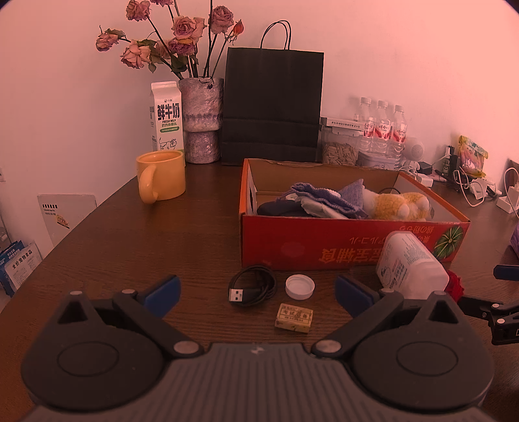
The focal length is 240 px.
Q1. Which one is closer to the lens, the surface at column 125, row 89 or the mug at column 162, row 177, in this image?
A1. The mug at column 162, row 177

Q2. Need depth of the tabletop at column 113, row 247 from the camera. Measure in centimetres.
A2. 29.6 cm

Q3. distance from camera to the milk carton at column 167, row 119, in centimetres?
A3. 54.0 cm

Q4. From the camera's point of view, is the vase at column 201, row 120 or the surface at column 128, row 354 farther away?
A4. The vase at column 201, row 120

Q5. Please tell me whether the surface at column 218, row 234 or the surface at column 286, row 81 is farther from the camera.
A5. The surface at column 286, row 81

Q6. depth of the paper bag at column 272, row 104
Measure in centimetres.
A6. 57.8 cm

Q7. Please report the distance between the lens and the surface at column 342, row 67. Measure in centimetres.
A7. 60.9 cm

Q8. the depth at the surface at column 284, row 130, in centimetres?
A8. 60.5 cm

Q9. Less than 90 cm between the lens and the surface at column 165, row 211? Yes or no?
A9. Yes

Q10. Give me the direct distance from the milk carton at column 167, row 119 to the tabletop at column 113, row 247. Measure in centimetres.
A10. 37.7 cm

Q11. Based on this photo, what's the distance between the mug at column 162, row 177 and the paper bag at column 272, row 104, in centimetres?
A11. 34.7 cm

